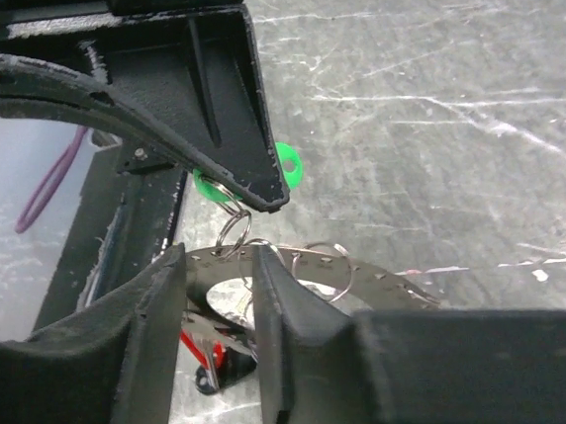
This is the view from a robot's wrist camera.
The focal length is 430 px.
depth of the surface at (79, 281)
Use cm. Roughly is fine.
Close to 37 cm.
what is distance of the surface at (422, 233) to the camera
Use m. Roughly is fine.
Somewhere near 0.31 m.
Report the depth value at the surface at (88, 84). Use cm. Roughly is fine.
It's about 14 cm away.
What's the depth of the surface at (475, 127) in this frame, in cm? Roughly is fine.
The depth is 34 cm.
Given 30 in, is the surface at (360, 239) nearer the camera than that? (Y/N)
Y
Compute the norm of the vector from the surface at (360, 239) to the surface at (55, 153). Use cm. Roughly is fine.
Estimated: 40 cm.
